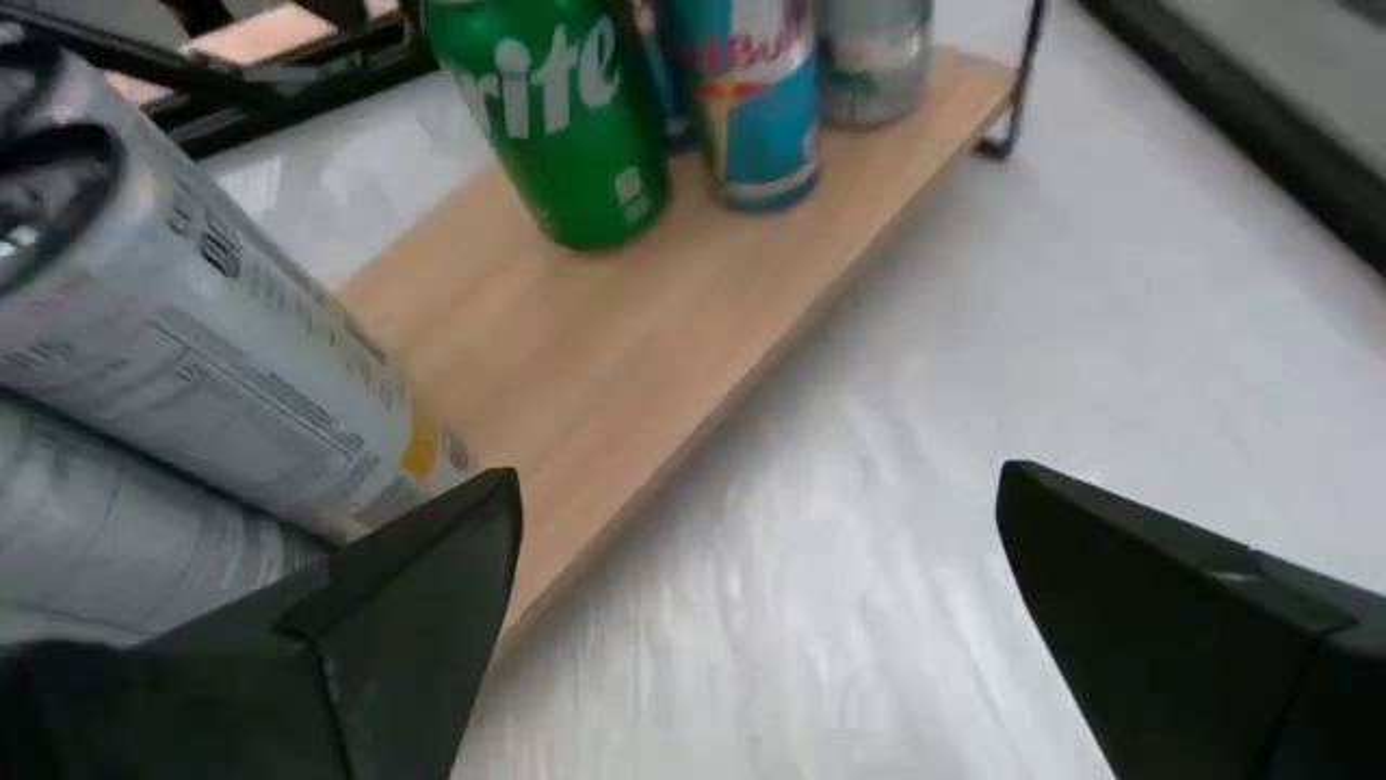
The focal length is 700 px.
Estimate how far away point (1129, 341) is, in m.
0.287
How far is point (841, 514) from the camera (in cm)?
27.7
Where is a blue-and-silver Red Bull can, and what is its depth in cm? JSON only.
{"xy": [743, 40], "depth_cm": 23.1}
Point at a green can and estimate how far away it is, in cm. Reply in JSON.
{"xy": [542, 55], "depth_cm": 22.5}
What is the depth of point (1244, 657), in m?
0.066
